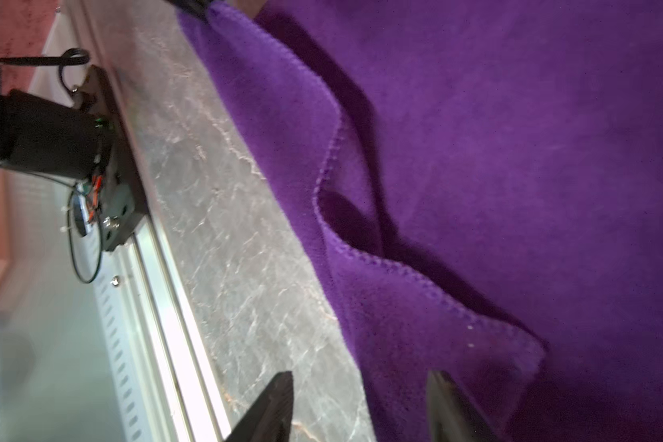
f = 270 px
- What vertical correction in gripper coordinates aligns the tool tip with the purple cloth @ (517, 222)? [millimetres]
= up: 45
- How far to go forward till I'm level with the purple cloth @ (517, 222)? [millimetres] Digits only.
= 35
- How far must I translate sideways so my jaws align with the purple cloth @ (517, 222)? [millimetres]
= right: 62
